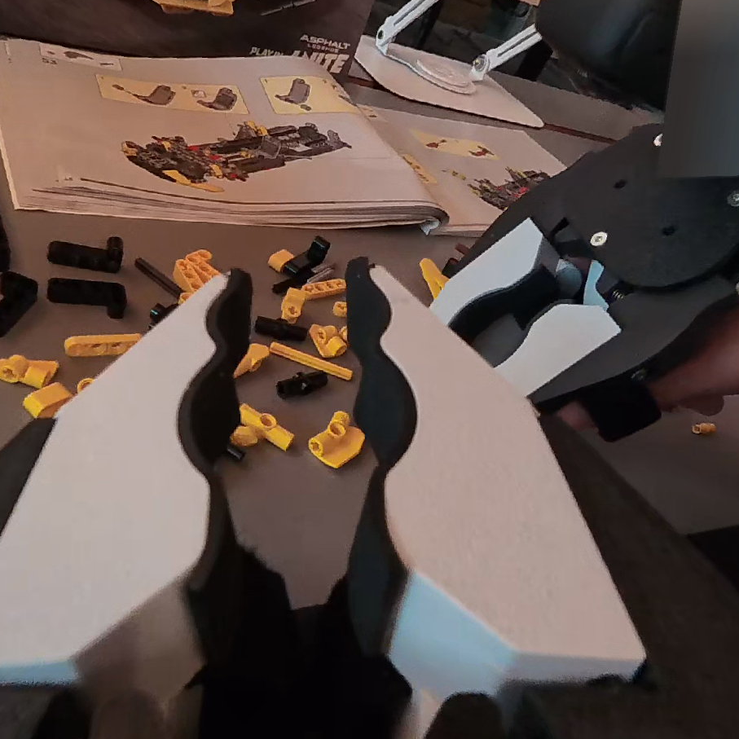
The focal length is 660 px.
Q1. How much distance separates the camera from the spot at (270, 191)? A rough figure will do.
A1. 40 centimeters

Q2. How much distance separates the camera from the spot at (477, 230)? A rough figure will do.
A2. 47 centimeters

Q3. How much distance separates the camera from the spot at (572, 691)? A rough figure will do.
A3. 7 centimeters

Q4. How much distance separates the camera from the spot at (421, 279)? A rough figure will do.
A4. 40 centimeters

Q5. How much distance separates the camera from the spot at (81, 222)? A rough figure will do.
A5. 31 centimeters

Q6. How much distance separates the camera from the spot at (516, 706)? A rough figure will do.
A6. 7 centimeters

